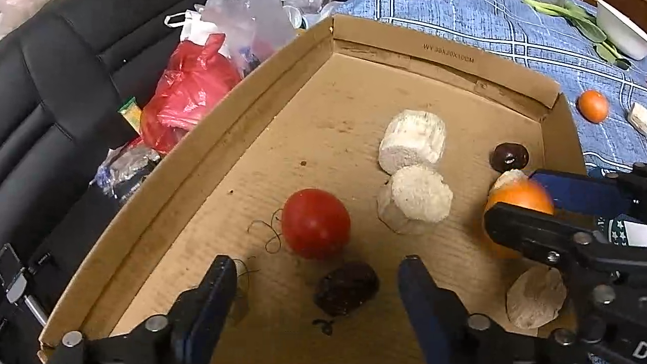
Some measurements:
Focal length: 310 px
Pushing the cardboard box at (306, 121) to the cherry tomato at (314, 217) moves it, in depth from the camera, closer
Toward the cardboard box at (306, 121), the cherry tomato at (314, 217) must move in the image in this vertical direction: up.
